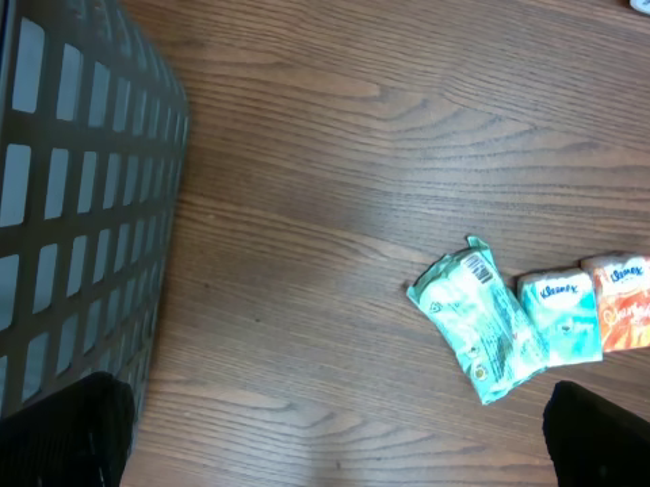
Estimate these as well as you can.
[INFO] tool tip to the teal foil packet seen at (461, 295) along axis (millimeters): 233
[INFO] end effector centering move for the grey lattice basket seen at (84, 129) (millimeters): left: 97, then up: 38
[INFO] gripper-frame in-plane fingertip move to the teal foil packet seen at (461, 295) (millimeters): right: 102, then down: 122
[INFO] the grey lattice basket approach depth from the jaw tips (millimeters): 101
